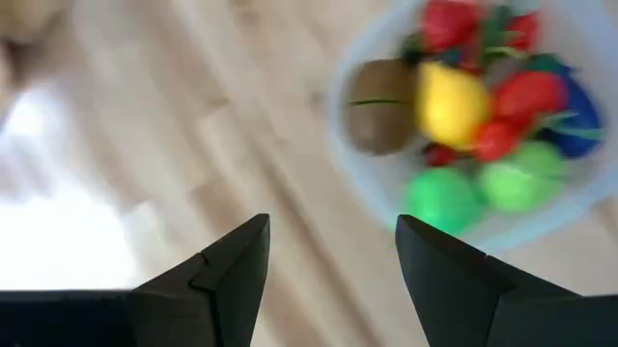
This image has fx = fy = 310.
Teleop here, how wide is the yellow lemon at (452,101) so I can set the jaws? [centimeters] about 4.5cm
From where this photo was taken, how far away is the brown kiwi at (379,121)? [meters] about 0.201m
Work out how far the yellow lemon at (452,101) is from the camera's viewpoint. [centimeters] about 19.1cm
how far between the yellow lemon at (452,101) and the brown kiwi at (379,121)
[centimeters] about 4.5cm
